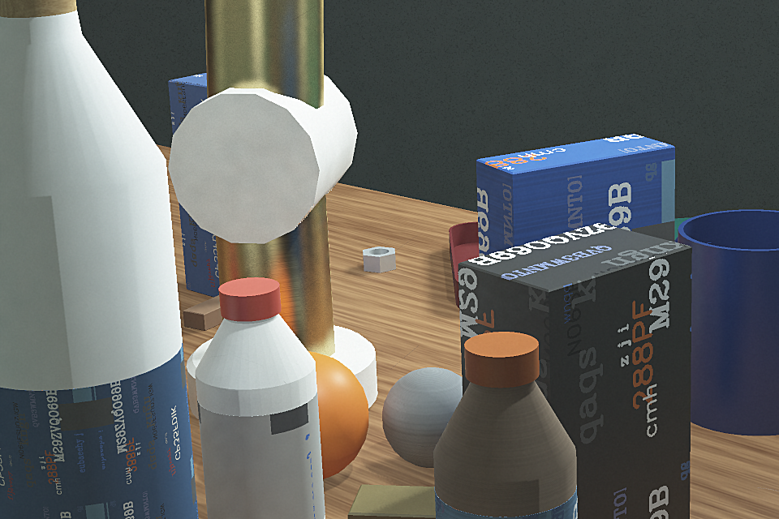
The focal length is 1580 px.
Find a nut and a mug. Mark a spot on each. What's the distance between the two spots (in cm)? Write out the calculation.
Nut: pixel (379, 259), depth: about 125.7 cm
Mug: pixel (734, 320), depth: about 90.5 cm
Offset in the image plane: about 20.8 cm
Depth offset = 125.7 - 90.5 = 35.2 cm
Total distance = sqrt(offset in the image plane^2 + depth offset^2) = sqrt(20.8^2 + 35.2^2) = 40.9 cm
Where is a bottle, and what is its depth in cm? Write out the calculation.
Position in the image: (504, 440)
Opposite edges: (447, 425), (561, 425)
Span in the image = 561 - 447 = 114 px
Real span: about 4.6 cm
Distance from the camera = focal length * real span / span in the image = 1580 * 4.6 / 114 = 63.8 cm
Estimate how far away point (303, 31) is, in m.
0.912
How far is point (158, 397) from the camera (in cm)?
63.5
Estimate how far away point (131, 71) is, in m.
3.463
